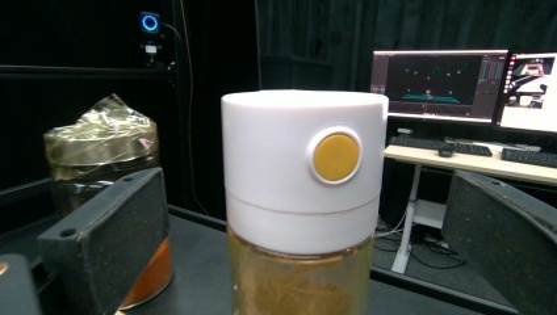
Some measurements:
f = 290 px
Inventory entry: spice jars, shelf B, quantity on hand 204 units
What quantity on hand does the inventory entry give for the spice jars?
204 units
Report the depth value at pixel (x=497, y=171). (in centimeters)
116.5
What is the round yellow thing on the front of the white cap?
It looks like a round button set into the cap.
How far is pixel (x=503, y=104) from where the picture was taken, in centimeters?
152.1
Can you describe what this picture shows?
A clear jar with a white cap stands between two dark gripper fingers, with another container on the left and a desk with computer screens in the background.
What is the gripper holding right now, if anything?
Nothing; its fingers are open.
